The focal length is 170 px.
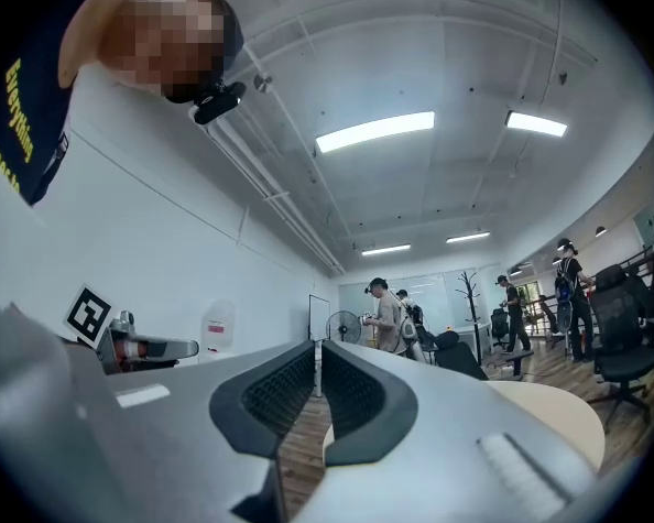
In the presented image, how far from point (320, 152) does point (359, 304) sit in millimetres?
4136

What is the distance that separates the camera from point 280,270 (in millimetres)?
2856

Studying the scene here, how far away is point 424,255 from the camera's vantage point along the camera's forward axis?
185.52 inches

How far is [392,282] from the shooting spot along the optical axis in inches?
190.08

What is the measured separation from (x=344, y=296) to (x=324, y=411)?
360.5 centimetres

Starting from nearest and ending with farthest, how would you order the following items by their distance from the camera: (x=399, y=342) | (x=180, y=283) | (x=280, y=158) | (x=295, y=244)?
(x=180, y=283) < (x=399, y=342) < (x=280, y=158) < (x=295, y=244)

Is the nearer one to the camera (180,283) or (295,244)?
(180,283)

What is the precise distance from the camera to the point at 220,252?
173.7 centimetres

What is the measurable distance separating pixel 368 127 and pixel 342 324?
352.4 centimetres

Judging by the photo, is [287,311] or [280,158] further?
[287,311]

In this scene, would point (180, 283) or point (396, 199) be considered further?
point (396, 199)

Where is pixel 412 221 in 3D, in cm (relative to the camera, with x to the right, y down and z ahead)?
(229.1, -105.9, 414.6)

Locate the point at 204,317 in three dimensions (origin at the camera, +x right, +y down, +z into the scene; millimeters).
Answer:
(-1197, 554, 1359)

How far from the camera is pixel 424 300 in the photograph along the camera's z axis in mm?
4333

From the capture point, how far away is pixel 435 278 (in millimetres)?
4417

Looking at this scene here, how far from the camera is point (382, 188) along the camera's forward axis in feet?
10.814

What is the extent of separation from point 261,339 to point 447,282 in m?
4.922

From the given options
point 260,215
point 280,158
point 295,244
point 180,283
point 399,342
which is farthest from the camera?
point 295,244

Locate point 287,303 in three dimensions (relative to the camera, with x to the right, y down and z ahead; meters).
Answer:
(-0.705, 0.759, 2.915)

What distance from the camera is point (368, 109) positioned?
69.30 inches

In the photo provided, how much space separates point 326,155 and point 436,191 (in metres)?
2.589

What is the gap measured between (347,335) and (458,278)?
363.3 cm

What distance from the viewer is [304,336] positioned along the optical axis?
10.673ft
